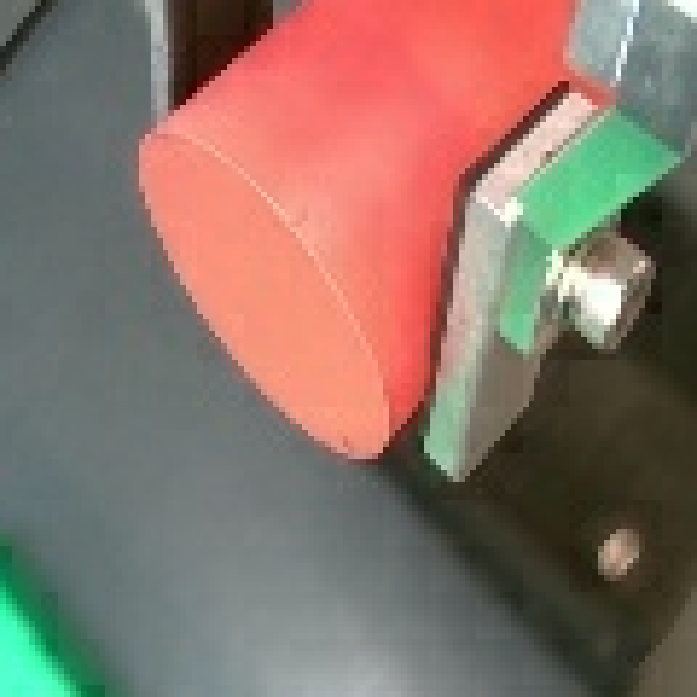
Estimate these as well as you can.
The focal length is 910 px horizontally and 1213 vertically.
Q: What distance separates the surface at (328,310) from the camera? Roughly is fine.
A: Roughly 0.13 m.
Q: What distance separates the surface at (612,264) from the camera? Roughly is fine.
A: Roughly 0.11 m.
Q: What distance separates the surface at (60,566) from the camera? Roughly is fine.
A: Roughly 0.33 m.
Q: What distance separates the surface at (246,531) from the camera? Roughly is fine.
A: Roughly 0.33 m.
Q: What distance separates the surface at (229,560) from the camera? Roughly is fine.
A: Roughly 0.32 m.
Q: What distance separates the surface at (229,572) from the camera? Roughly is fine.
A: Roughly 0.32 m.
